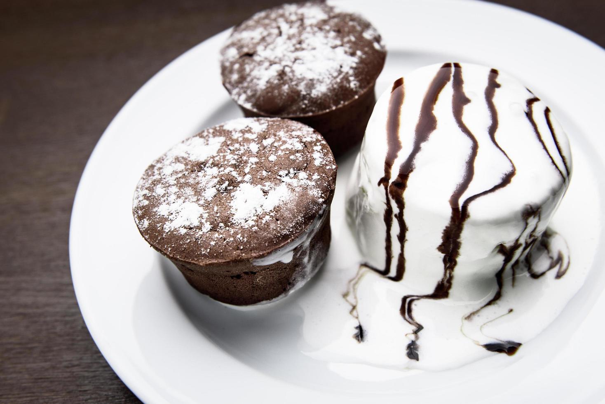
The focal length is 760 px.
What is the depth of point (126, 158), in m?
0.33
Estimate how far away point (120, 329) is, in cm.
27.8
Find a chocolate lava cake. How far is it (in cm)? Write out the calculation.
Pixel: (241, 208)
Opposite edges: (141, 232), (334, 185)
Size in the image = √((334 − 141)² + (232 − 185)²) = 199 px
Actual size ≈ 7.2 cm
Depth = focal length × actual size / size in the image = 760 × 7.2 / 199 = 27.5 cm
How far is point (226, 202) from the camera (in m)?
0.27
